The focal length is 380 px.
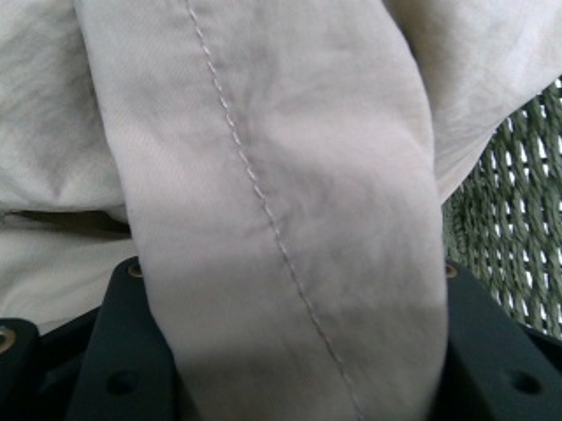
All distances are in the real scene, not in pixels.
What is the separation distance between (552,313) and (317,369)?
17.0cm

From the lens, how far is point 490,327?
0.067 m

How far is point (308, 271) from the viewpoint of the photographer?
62 millimetres

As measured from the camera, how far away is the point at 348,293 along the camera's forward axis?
6.2cm

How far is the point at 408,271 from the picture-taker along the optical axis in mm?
63

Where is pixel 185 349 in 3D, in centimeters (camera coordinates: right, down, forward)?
(-1.5, 2.2, 6.0)

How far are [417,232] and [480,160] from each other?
17.7 cm

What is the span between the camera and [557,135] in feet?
0.563

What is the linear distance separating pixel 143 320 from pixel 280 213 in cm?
3.1

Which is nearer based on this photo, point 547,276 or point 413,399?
point 413,399

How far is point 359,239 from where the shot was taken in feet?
0.205

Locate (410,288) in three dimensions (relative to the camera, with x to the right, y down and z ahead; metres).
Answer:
(0.021, 0.013, 0.063)

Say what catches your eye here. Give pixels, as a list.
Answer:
- cloth [262, 202]

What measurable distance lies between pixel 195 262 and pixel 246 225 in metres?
0.010

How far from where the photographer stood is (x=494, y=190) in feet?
0.681

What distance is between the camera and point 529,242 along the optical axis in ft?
0.624
